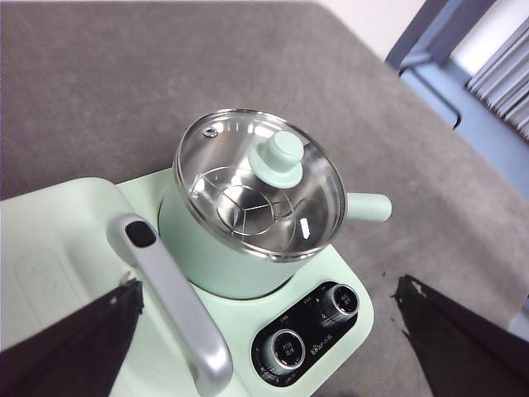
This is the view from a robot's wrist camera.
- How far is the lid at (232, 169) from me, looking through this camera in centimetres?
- about 33.4 cm
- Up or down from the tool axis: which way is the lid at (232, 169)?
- down
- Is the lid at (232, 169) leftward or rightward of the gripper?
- left
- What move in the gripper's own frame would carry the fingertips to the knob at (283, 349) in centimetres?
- 1.0 cm right; 15.7 cm down; 14.6 cm forward
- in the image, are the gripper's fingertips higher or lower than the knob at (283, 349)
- higher
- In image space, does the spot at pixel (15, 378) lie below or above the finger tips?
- below
